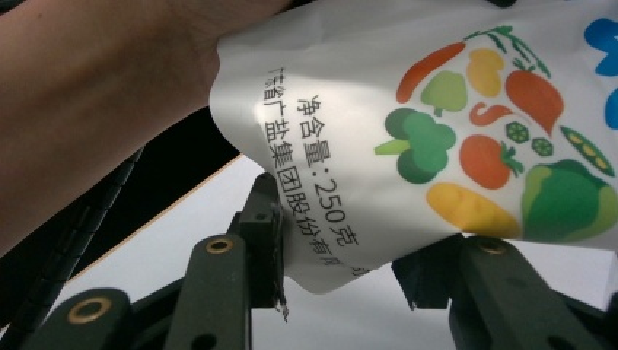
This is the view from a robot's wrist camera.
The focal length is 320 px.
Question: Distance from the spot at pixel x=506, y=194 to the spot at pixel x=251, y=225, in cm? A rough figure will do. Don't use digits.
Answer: Six centimetres.

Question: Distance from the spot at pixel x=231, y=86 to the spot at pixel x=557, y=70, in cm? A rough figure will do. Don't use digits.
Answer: Eight centimetres.

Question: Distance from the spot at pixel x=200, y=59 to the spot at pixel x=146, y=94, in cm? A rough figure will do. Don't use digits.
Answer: Three centimetres.

